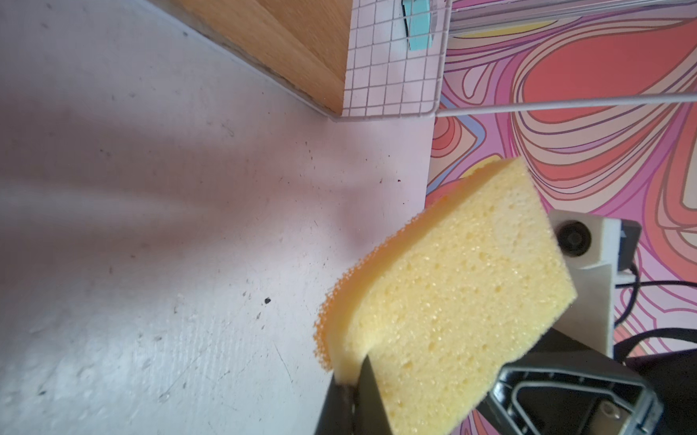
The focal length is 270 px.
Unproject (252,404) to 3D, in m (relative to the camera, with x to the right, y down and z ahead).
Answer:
(-0.060, 0.109, 0.166)

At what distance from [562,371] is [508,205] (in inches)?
3.08

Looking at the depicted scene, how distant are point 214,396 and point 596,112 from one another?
0.746 m

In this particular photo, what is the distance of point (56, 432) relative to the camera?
0.277 feet

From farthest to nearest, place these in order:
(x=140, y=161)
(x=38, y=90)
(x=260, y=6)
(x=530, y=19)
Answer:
(x=530, y=19) > (x=260, y=6) > (x=140, y=161) > (x=38, y=90)

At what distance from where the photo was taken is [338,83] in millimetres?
185

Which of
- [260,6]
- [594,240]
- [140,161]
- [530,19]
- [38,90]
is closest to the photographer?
[38,90]

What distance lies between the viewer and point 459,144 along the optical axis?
0.641 meters

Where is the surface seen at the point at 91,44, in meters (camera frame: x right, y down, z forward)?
(-0.078, -0.049, 0.081)

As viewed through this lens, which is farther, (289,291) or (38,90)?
(289,291)

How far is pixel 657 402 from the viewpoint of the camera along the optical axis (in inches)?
5.17

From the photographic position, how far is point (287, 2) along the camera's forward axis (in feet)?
0.438

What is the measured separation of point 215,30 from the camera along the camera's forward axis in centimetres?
10.3

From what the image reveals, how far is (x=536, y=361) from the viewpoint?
119 millimetres

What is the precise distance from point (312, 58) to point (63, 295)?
0.148 metres

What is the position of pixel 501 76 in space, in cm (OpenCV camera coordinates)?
(34.9, -30.0, 60.6)

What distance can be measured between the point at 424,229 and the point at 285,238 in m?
0.106

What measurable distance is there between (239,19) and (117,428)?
15.7cm

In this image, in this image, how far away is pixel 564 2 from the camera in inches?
21.33

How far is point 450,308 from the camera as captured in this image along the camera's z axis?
0.324 ft

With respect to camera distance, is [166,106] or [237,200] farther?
[237,200]

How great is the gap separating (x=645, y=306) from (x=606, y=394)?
577 millimetres
